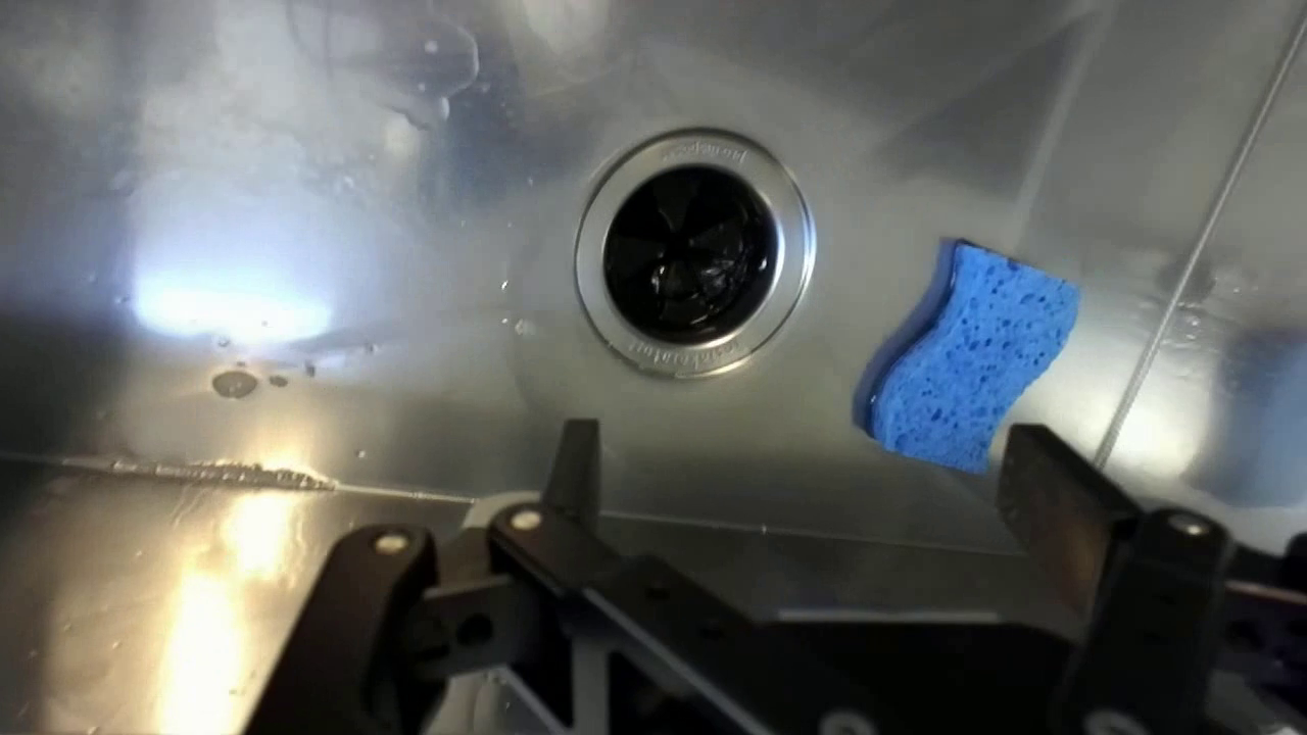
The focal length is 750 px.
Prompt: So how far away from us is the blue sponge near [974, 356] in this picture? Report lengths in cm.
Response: 38.8 cm

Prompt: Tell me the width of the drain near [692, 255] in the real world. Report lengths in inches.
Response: 4.6 in

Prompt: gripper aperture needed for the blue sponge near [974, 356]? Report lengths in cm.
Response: 7.3 cm

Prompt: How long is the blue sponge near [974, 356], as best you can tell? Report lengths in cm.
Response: 11.4 cm

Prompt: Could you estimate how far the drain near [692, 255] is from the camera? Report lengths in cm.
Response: 39.4 cm

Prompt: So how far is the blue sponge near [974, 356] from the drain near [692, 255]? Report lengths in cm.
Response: 15.5 cm

